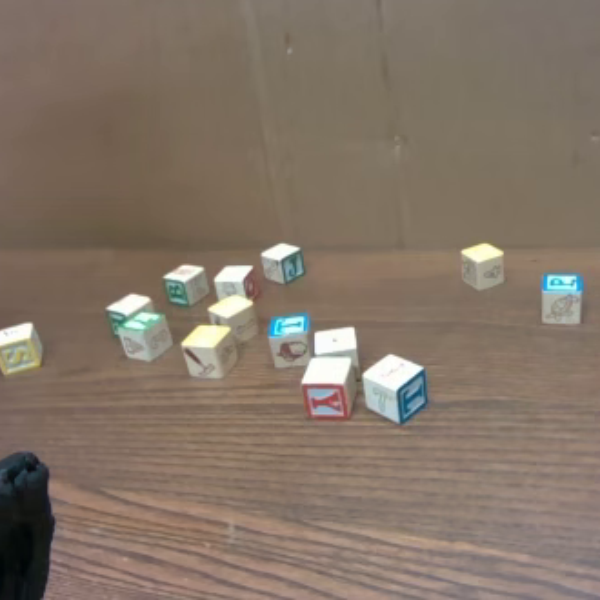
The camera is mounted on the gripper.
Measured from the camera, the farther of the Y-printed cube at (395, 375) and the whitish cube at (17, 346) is the whitish cube.
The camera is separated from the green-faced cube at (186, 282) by 57.4 cm.
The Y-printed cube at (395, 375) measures 4.1 cm across.
